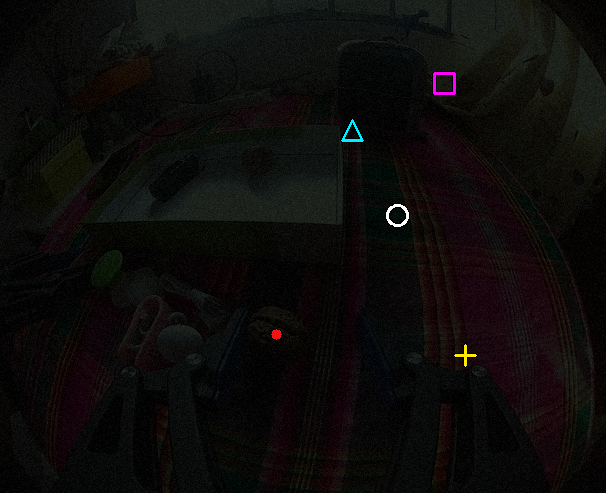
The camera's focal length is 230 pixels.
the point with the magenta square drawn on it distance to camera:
33.7 cm
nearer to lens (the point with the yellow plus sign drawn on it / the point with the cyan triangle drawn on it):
the point with the yellow plus sign drawn on it
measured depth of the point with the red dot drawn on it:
10.2 cm
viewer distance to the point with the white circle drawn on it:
17.4 cm
